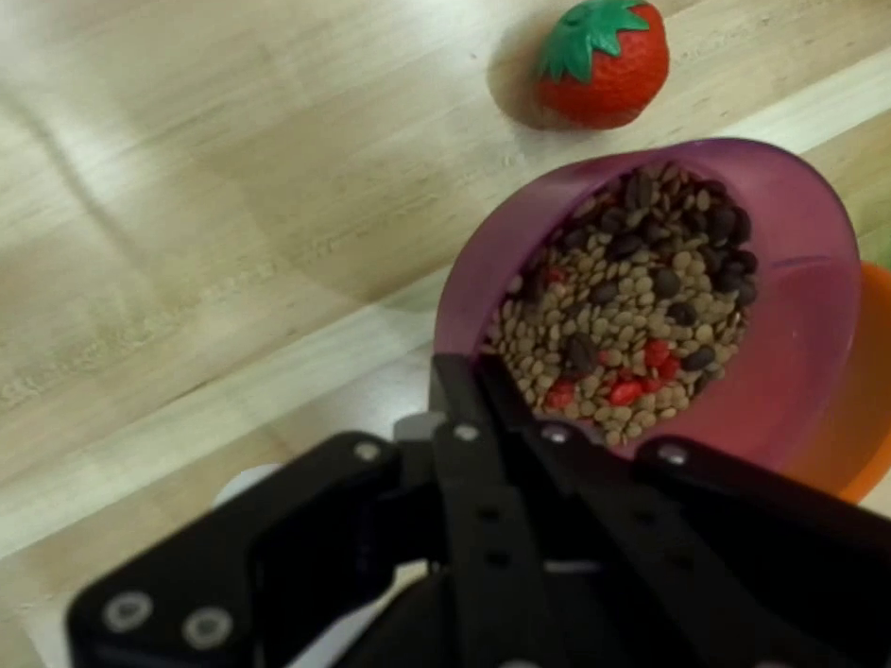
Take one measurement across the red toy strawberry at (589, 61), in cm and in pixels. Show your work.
Physical size ≈ 4.4 cm
Endpoints: (536, 61), (669, 61)
Apparent size = 669 − 536 = 133 px
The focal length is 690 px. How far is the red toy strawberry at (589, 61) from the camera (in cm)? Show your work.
Depth = focal length × physical size ÷ apparent size = 690 × 4.4 ÷ 133 = 22.8 cm
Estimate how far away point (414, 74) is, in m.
0.260
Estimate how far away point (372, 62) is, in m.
0.256
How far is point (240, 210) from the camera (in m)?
0.259
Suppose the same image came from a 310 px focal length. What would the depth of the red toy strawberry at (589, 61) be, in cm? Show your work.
Depth = focal length × physical size ÷ apparent size = 310 × 4.4 ÷ 133 = 10.3 cm
